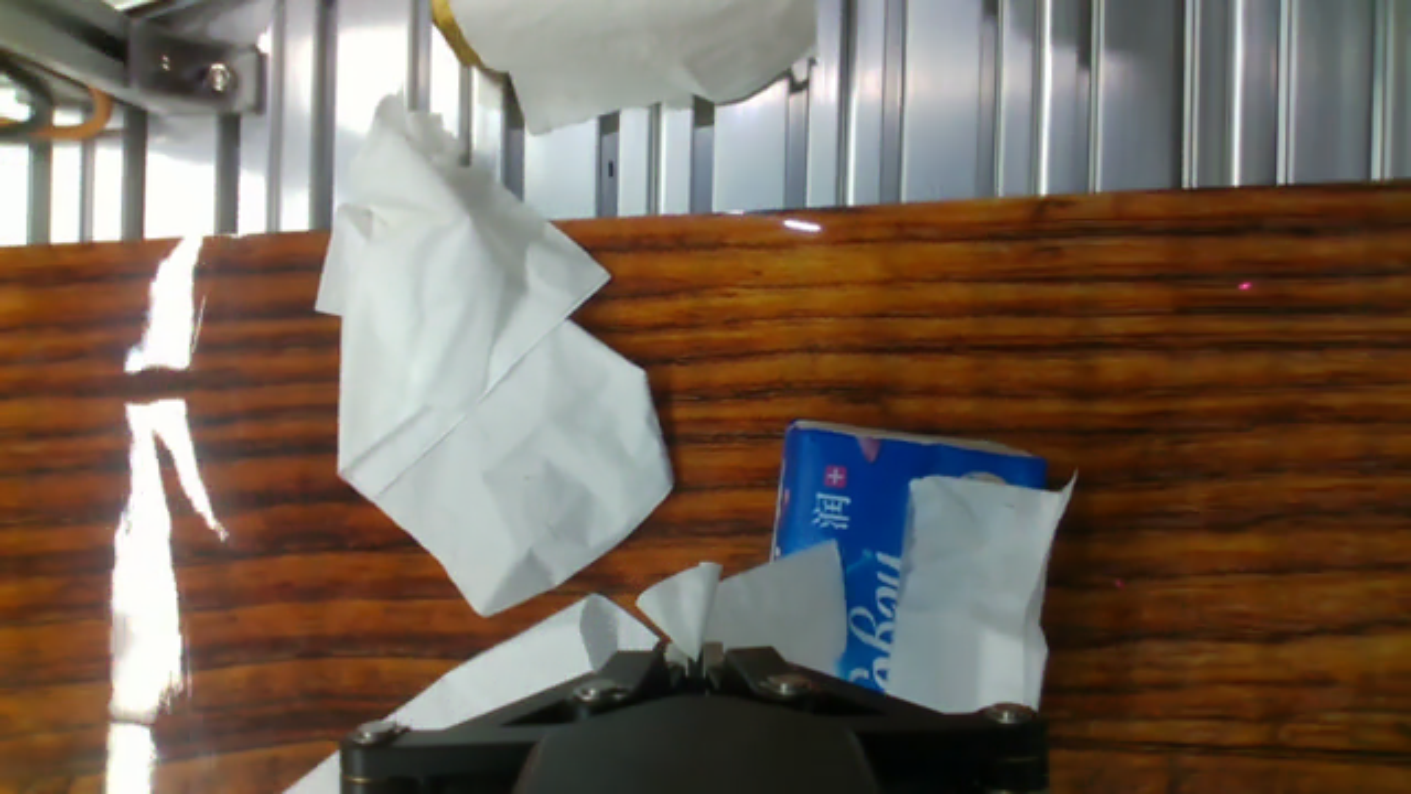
I'd like the distance from the camera to the white napkin at (501, 451). [m] Format: JSON

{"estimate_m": 0.403}

Can you estimate how wide the white napkin at (501, 451) actually is in m? Format: JSON

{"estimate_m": 0.173}

